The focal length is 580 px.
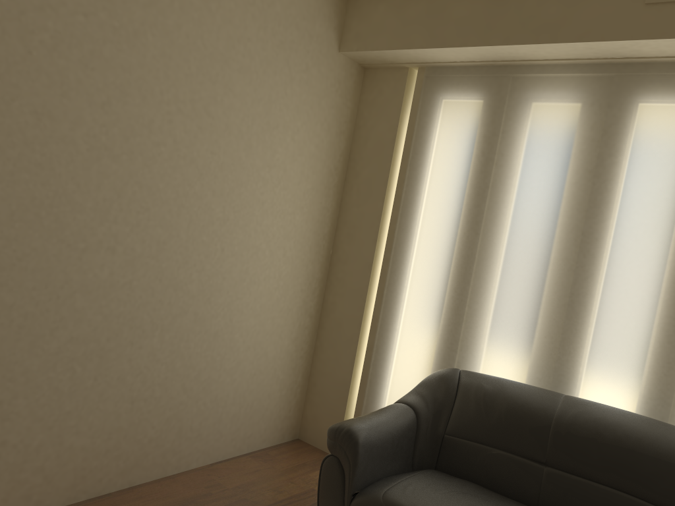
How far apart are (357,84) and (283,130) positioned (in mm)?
771

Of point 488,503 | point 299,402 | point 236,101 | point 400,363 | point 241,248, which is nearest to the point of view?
point 488,503

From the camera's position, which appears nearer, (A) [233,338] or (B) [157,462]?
(B) [157,462]

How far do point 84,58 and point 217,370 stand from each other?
5.86 ft

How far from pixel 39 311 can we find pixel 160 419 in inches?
37.0

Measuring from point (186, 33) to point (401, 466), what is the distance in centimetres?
234

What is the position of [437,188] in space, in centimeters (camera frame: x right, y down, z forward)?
(61, -39, 355)

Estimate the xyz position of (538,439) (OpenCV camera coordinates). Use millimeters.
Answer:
(923, 853, 2679)

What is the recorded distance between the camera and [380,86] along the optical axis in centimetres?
387

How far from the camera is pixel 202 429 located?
336 cm

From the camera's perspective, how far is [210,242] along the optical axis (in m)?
3.16

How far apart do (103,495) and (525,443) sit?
2.07 meters

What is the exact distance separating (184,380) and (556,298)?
204cm

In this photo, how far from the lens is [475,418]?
2883 millimetres

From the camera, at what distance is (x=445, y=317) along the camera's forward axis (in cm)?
346

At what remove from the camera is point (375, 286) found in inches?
153

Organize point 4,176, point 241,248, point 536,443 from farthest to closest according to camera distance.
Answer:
1. point 241,248
2. point 536,443
3. point 4,176

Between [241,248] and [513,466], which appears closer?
[513,466]

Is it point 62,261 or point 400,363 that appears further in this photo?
point 400,363

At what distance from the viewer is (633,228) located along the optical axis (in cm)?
289

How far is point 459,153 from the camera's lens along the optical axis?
3.47 metres

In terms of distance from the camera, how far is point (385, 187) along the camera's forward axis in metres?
3.79

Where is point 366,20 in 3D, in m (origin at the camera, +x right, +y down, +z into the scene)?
(0.18, -1.44, 3.60)
